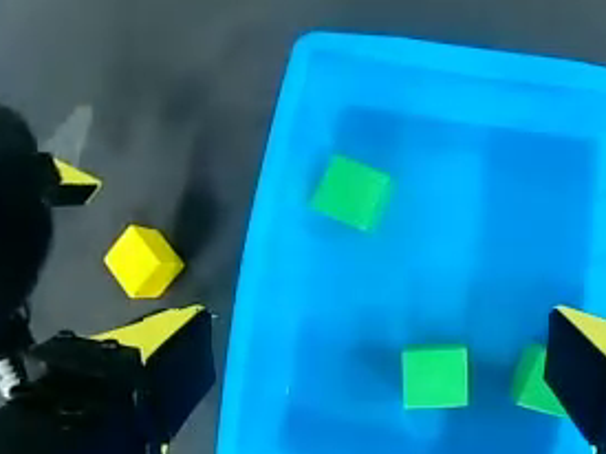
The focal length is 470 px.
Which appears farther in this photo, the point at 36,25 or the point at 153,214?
the point at 36,25

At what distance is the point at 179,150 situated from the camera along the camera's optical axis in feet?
0.953

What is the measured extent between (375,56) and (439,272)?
11.6 centimetres

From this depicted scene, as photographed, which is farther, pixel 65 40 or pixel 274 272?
pixel 65 40

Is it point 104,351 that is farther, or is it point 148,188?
point 148,188

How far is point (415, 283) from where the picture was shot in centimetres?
23.9

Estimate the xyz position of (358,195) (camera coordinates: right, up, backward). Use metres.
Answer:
(0.026, 0.015, -0.220)

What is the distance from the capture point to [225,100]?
285 millimetres

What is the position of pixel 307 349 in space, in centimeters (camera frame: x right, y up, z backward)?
(0.1, -6.7, -25.1)

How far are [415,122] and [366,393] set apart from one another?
0.151 m

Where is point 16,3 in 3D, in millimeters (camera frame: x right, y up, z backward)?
(-309, 206, -374)

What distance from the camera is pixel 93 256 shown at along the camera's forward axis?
303 millimetres

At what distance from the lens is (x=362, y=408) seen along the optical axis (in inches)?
9.46

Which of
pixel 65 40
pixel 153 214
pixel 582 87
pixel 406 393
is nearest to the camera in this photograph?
pixel 582 87

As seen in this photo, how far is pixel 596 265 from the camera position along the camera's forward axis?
206mm

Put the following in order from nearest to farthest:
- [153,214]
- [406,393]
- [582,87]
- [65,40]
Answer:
[582,87] < [406,393] < [153,214] < [65,40]

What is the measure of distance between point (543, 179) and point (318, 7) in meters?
0.174

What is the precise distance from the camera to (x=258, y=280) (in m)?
0.193

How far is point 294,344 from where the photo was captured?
250 mm

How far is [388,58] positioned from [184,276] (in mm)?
178

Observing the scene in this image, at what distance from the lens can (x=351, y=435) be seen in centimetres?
24.0

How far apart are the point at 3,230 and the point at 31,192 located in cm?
1.7

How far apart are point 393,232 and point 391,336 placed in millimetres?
56
